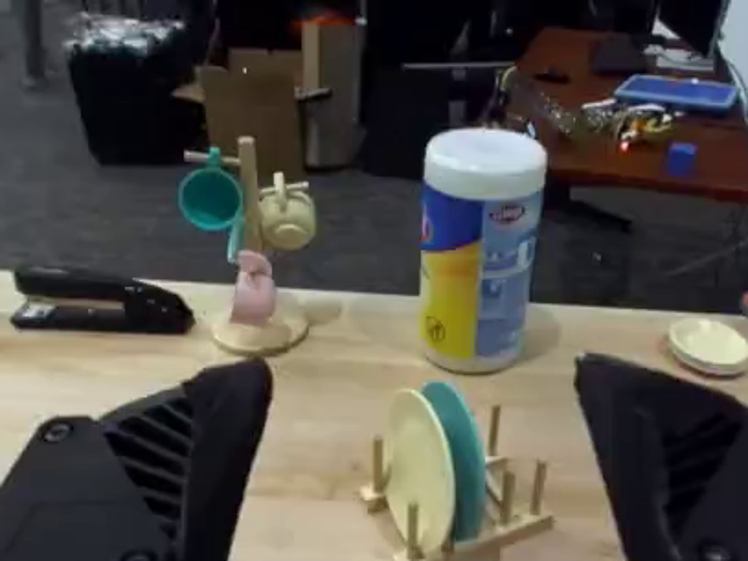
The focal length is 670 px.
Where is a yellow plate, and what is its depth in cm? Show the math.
Pixel: (421, 484)
Endpoints: (419, 394), (419, 547)
Apparent size = 547 - 394 = 153 px
Physical size ≈ 11.1 cm
Depth = focal length * physical size / apparent size = 670 * 11.1 / 153 = 48.6 cm
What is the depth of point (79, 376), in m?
0.65
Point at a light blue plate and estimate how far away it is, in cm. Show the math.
Pixel: (438, 392)
Endpoints: (444, 383), (476, 535)
Apparent size = sqrt((476 - 444)^2 + (535 - 383)^2) = 155 px
Physical size ≈ 10.3 cm
Depth = focal length * physical size / apparent size = 670 * 10.3 / 155 = 44.5 cm
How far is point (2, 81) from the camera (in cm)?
459.5
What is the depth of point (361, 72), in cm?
336.5
